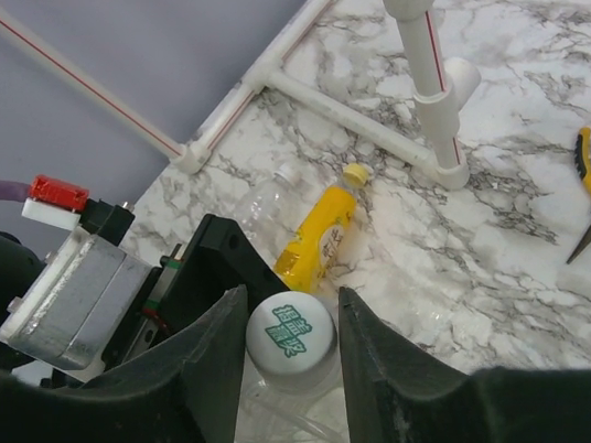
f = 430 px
further back: the surface at x=384, y=93 or the surface at x=278, y=96	The surface at x=278, y=96
the surface at x=354, y=236 camera depth	21.0 inches
depth at the surface at x=30, y=223	27.1 inches
depth at the surface at x=11, y=87	22.8 inches
depth reading for the surface at x=79, y=83	20.6 inches
depth of the surface at x=347, y=53	26.0 inches
spatial distance the surface at x=347, y=53 to the surface at x=384, y=93	4.2 inches
